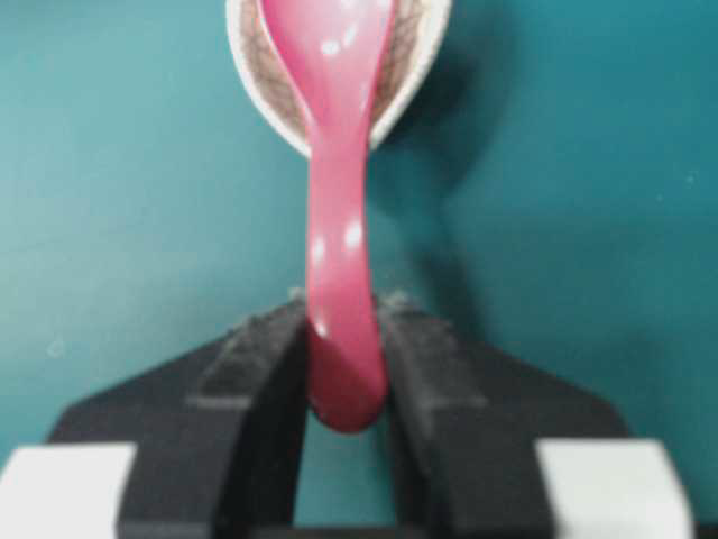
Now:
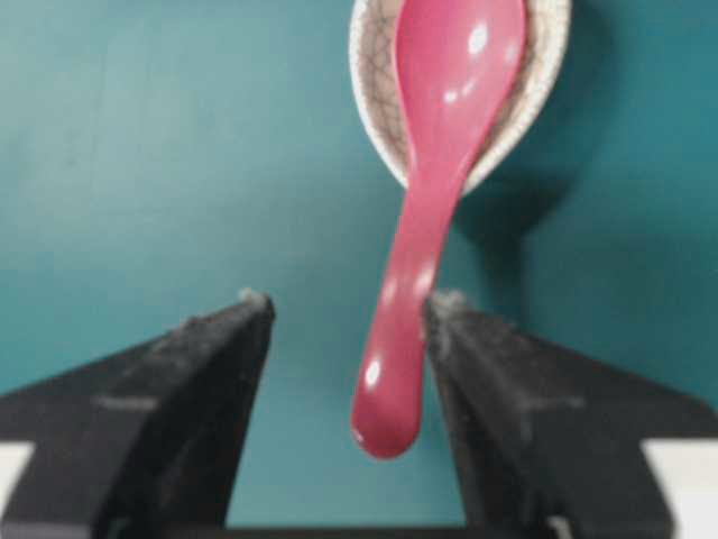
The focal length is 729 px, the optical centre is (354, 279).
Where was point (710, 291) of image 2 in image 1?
[653, 215]
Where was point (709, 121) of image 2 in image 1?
[614, 50]
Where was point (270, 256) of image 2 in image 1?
[174, 270]
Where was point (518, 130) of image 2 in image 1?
[417, 73]
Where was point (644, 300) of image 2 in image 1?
[586, 238]
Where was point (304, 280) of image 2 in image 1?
[214, 288]
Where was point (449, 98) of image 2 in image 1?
[340, 60]
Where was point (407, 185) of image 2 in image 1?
[309, 151]
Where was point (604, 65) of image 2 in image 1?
[497, 17]
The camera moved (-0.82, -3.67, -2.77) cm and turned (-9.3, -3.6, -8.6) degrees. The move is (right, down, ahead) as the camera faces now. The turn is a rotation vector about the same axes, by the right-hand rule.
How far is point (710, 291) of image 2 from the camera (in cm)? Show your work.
Match in image 1: (653, 215)
Lens distortion: small
Corrected for the turn = (653, 215) rotated by (9.3, 3.6, 8.6) degrees = (731, 142)
Parallax in y = 142 - 291 = -149 px
Pixels from centre = 142 - 279 = -137 px
Depth = (focal length * move down - pixels from centre * move ahead) / parallax = (729 * (-3.67) - (-137) * (-2.77)) / (-149) = (-2675.43 - 379.49) / (-149) = -3054.92 / (-149) = 20.5 cm
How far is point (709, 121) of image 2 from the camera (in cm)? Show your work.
Match in image 1: (614, 50)
Lens distortion: small
Corrected for the turn = (614, 50) rotated by (9.3, 3.6, 8.6) degrees = (730, -46)
Parallax in y = -46 - 121 = -167 px
Pixels from centre = -46 - 279 = -325 px
Depth = (focal length * move down - pixels from centre * move ahead) / parallax = (729 * (-3.67) - (-325) * (-2.77)) / (-167) = (-2675.43 - 900.25) / (-167) = -3575.68 / (-167) = 21.4 cm
